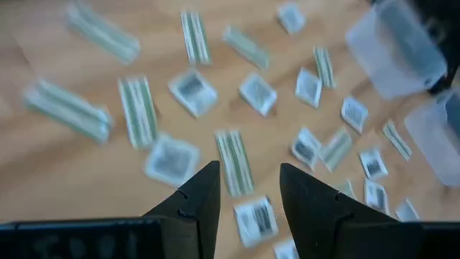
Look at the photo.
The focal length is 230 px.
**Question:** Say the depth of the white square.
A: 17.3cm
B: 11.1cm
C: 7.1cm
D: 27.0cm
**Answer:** D: 27.0cm

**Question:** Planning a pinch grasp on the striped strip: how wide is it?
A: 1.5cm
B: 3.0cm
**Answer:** B: 3.0cm

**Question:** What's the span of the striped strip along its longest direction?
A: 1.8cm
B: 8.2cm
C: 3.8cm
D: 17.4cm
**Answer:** B: 8.2cm

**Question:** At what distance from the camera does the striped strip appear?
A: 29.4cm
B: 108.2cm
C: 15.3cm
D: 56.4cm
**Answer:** A: 29.4cm

